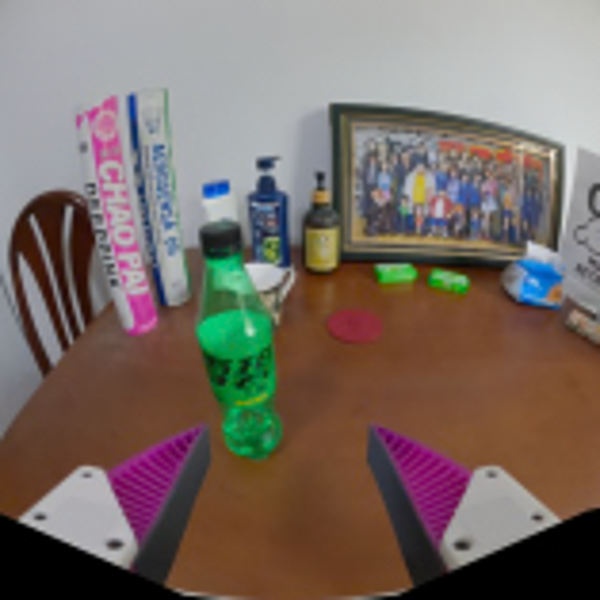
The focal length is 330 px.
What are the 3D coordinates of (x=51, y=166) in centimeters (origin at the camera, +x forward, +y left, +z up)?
(72.0, 73.2, 40.2)

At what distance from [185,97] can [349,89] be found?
0.384 meters

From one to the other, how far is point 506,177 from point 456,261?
250mm

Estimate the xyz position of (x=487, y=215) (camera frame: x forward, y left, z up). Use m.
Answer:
(0.684, -0.444, 0.200)

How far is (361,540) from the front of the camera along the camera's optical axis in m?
0.246

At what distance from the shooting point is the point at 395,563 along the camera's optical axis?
22.0cm

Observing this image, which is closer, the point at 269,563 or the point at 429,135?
the point at 269,563

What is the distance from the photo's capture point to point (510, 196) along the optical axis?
66.1cm

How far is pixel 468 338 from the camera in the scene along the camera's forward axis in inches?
19.85

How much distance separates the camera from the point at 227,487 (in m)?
0.301

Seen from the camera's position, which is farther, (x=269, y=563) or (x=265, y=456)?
(x=265, y=456)

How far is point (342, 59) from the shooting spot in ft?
1.971

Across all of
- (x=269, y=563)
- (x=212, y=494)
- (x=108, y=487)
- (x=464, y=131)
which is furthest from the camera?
(x=464, y=131)

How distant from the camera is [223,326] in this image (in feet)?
0.804

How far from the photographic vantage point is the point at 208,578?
0.208 metres

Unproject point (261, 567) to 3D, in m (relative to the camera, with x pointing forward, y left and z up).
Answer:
(0.224, 0.032, -0.238)

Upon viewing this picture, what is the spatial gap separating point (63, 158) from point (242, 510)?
0.979m

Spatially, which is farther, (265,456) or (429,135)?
(429,135)

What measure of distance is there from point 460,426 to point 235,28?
87.9cm

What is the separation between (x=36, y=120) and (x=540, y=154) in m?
1.402

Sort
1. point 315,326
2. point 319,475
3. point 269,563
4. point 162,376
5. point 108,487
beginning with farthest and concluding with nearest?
1. point 315,326
2. point 162,376
3. point 319,475
4. point 269,563
5. point 108,487

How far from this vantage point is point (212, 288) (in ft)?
0.785

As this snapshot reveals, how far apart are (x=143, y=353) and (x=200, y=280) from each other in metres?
0.250
